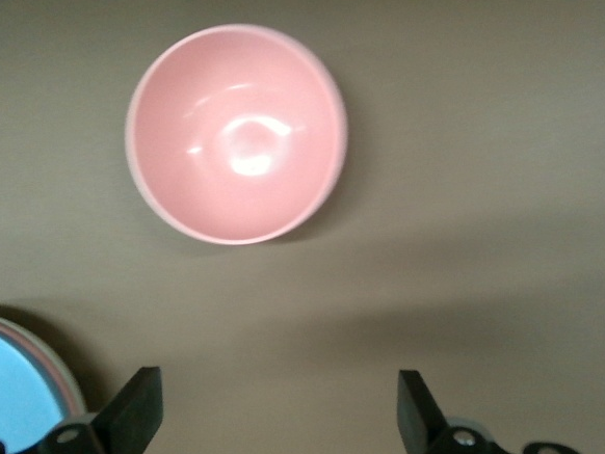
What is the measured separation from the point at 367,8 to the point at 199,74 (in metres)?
0.134

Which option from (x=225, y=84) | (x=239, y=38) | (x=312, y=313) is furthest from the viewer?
(x=312, y=313)

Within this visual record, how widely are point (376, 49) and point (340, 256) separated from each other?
0.513 ft

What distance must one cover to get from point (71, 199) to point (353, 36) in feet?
0.822

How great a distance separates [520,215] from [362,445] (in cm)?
21.4

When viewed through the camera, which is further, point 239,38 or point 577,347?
point 577,347

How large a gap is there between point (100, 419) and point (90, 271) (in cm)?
23.3

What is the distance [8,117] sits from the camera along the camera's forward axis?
0.317 metres

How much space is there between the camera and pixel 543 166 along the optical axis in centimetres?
29.1

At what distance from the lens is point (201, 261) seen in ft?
1.026

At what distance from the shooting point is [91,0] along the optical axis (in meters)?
0.309

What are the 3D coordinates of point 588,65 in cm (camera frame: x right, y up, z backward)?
(20.8, 11.7, -28.7)

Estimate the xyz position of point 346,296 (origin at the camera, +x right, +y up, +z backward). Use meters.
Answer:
(0.034, -0.053, -0.306)

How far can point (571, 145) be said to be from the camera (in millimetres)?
289

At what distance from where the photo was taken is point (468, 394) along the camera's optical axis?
30.3cm

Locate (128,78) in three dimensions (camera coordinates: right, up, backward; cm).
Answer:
(-13.3, 11.4, -31.0)

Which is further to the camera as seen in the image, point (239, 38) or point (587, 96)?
point (587, 96)

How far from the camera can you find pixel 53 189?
317 mm

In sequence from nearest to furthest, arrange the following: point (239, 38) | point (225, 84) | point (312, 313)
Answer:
point (239, 38), point (225, 84), point (312, 313)

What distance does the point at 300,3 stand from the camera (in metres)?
0.300

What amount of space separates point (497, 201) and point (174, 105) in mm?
241

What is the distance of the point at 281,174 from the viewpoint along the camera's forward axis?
0.293 meters
